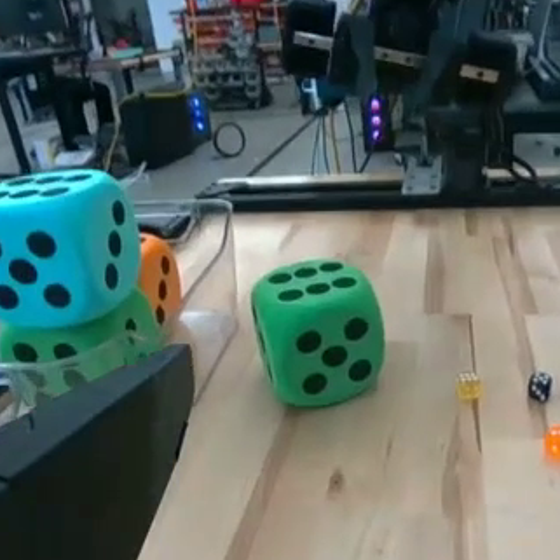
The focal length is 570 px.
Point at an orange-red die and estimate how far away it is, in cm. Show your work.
Pixel: (159, 278)
Edges: (159, 238), (159, 321)
Apparent size = 321 − 238 = 83 px
Actual size ≈ 7.1 cm
Depth = focal length × actual size / apparent size = 570 × 7.1 / 83 = 48.8 cm
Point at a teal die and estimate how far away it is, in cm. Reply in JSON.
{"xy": [47, 227], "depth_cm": 31.5}
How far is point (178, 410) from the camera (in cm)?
9.9
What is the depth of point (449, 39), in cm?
43.5
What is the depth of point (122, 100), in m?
4.414
